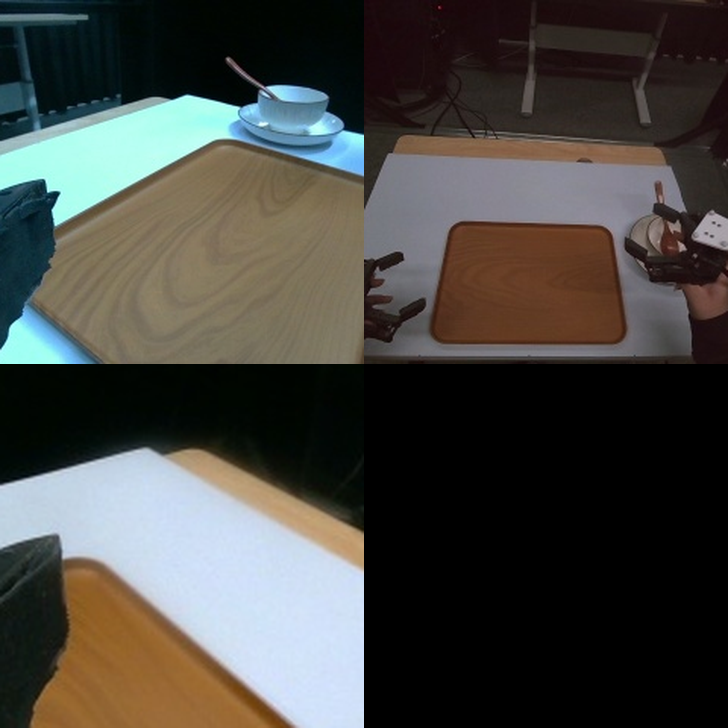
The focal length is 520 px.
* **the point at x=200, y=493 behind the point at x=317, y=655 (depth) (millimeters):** 243
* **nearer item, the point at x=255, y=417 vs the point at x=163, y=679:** point at x=163, y=679
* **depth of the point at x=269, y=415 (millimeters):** 1752
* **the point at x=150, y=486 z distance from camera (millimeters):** 681
